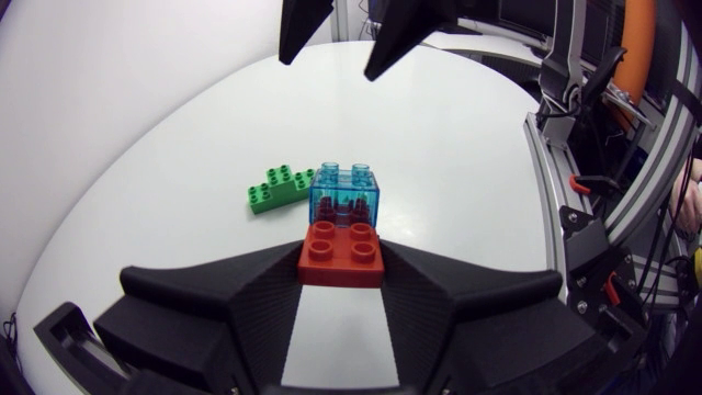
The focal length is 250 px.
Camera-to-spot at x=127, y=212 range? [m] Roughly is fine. The camera is 0.32 meters from the spot at x=127, y=212.
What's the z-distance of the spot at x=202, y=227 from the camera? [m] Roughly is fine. I'd estimate 0.30 meters.
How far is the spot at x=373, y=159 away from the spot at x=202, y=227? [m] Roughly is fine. 0.27 meters
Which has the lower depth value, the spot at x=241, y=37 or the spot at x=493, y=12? That would be the spot at x=241, y=37.
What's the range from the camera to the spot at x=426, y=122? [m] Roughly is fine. Around 0.44 meters.
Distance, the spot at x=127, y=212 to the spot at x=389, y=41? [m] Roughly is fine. 0.47 meters
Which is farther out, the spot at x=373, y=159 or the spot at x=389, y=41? The spot at x=373, y=159 lies farther out.
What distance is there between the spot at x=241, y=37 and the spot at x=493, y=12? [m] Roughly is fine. About 1.50 meters, straight-line.
